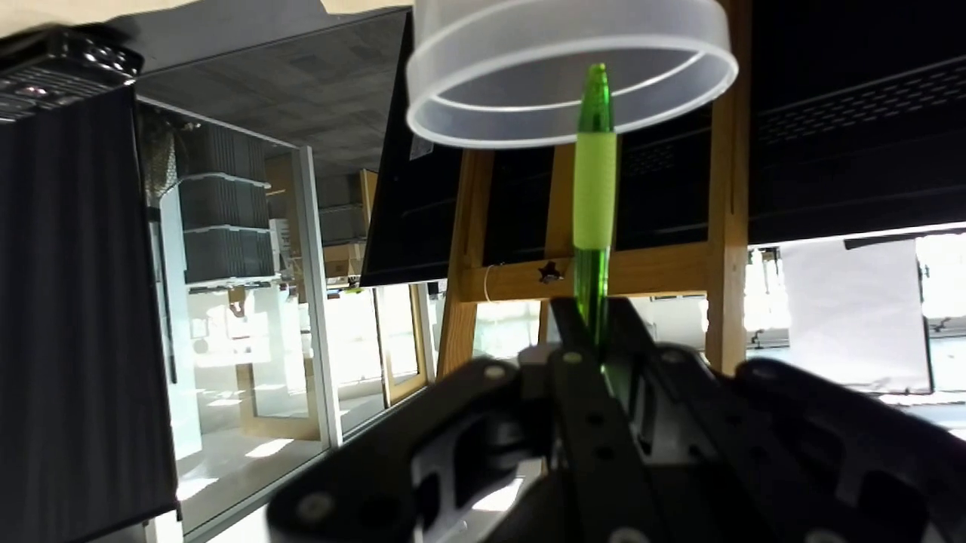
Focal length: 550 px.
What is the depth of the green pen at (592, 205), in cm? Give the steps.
Physical size: about 1.2 cm
Edge pixels: (574, 205), (614, 205)
Size in the image = 614 - 574 = 40 px
Depth = focal length * physical size / size in the image = 550 * 1.2 / 40 = 16.5 cm
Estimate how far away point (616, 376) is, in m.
0.14
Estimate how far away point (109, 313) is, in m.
2.06
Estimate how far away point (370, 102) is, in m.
3.35
